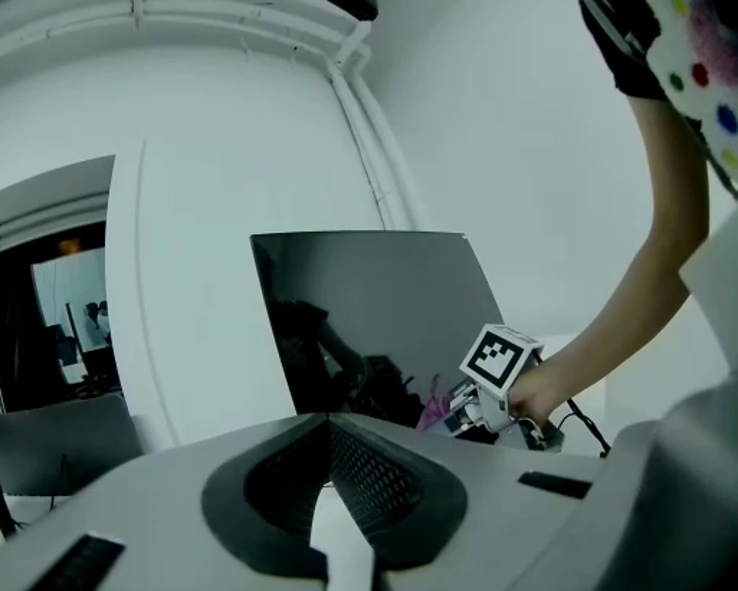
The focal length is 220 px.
the surface at (x=469, y=308) depth estimate:
531 mm
true distance the surface at (x=158, y=206) to the surface at (x=325, y=288):
657 mm
measured depth of the surface at (x=242, y=227):
631 mm
the surface at (x=308, y=275) observed depth:
324 mm
proximity winner the surface at (x=325, y=288) vs the surface at (x=203, y=249):
the surface at (x=325, y=288)
greater camera distance (the surface at (x=158, y=206), the surface at (x=282, y=296)):
the surface at (x=158, y=206)
the surface at (x=308, y=275) to the surface at (x=469, y=308) dist:
406 mm
the surface at (x=242, y=227) ↔ the surface at (x=282, y=296) distance:
506 mm
